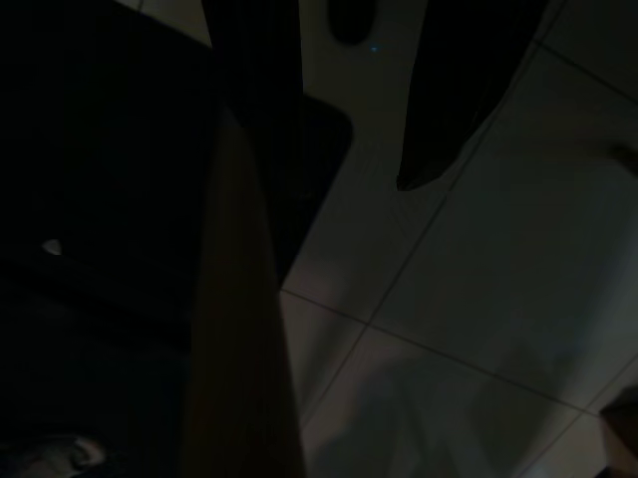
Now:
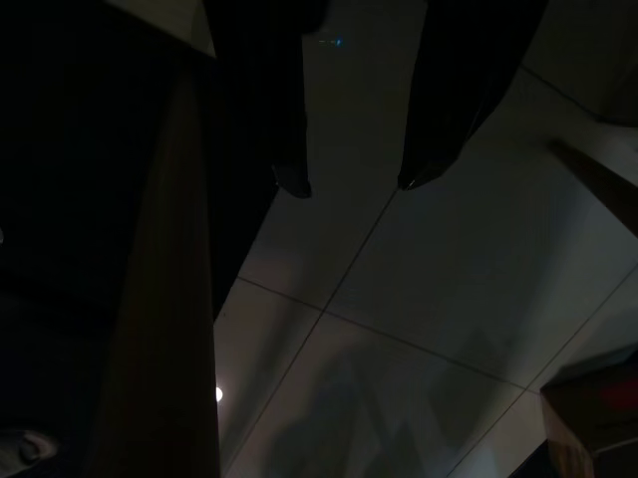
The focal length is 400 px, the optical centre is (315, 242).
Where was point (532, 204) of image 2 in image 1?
[590, 214]
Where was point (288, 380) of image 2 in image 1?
[331, 395]
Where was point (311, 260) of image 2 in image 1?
[356, 272]
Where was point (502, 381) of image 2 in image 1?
[557, 402]
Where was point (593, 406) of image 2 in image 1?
out of view
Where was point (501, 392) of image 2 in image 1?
[556, 413]
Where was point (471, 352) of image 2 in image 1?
[522, 369]
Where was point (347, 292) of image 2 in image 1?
[392, 305]
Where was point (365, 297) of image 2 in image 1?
[410, 310]
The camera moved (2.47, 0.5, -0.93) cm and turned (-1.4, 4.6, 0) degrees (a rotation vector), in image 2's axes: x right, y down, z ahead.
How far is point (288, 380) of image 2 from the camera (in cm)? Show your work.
Match in image 1: (331, 395)
Lens distortion: small
Corrected for the turn = (331, 395) rotated by (1.4, -4.6, 0) degrees = (299, 384)
Parallax in x = 299 - 288 = 11 px
Pixels from centre = 299 - 315 = -16 px
Depth = (focal length × move right - pixels from centre × move ahead) / parallax = (400 × 2.47 - (-16) × (-0.93)) / 11 = (988 - 14.88) / 11 = 973.12 / 11 = 88.5 cm
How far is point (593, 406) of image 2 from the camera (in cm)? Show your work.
Match in image 1: out of view, so can't triangulate
Depth by eye ≈ 90.7 cm
